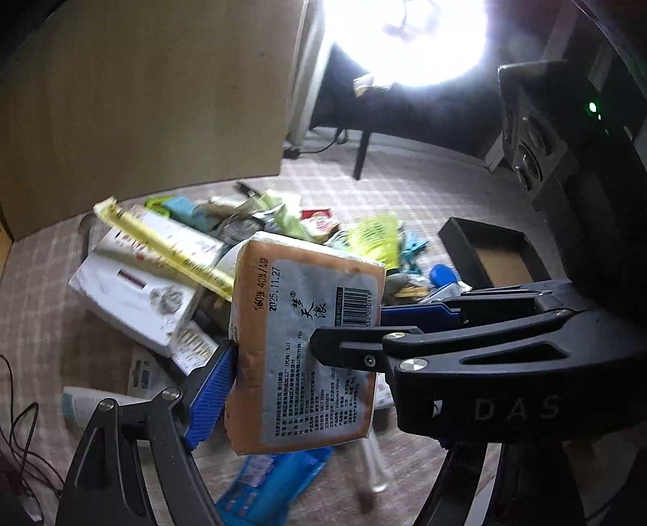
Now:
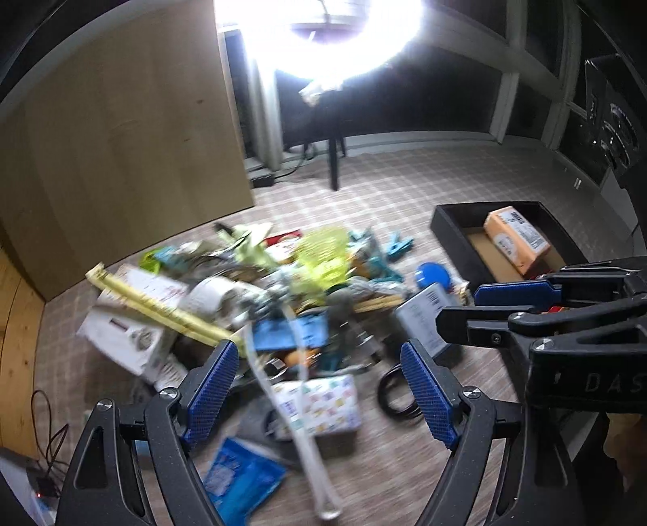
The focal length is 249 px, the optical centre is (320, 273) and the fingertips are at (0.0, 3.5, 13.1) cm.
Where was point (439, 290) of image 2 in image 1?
[456, 289]
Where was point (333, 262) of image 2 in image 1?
[386, 247]
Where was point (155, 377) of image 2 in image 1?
[174, 348]
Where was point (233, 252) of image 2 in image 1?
[272, 216]
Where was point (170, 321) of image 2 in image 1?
[206, 282]
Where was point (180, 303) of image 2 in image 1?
[219, 261]
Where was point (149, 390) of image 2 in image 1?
[160, 365]
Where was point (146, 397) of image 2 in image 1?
[152, 374]
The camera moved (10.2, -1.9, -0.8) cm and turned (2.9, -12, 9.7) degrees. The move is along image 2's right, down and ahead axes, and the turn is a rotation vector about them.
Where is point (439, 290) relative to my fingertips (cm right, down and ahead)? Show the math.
Match in image 1: (456, 289)
Lens distortion: too large to triangulate
Depth by eye ≈ 24.7 cm
Right of the camera ≈ 12.9 cm
Down from the camera ≈ 1.8 cm
Offset = (right, down, depth) - fingertips = (12.9, 1.8, 24.7) - (0.0, 3.5, 13.1) = (12.9, -1.7, 11.6) cm
Between the fingers? no
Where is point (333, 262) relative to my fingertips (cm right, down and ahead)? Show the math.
Match in image 1: (386, 247)
Lens distortion: small
Without the rotation = (386, 247) rotated by (-2.9, 12, -9.7) degrees = (440, 242)
Disparity in x = 440 - 333 = 107 px
Pixels from centre = 440 - 320 = 120 px
Depth = (focal length × move right - pixels from centre × move ahead) / disparity = (249 × 10.2 - 120 × (-0.8)) / 107 = (2539.8 - (-96)) / 107 = 2635.8 / 107 = 24.6 cm
Right of the camera = (x - centre x) × depth / focal length = (333 - 320) × 24.6 / 249 = 1.3 cm
Down from the camera = (y - centre y) × depth / focal length = (262 - 273) × 24.6 / 249 = -1.1 cm
Offset = (right, down, depth) - fingertips = (1.3, -1.1, 24.6) - (0.0, 3.5, 13.1) = (1.3, -4.6, 11.5) cm
Between the fingers? no
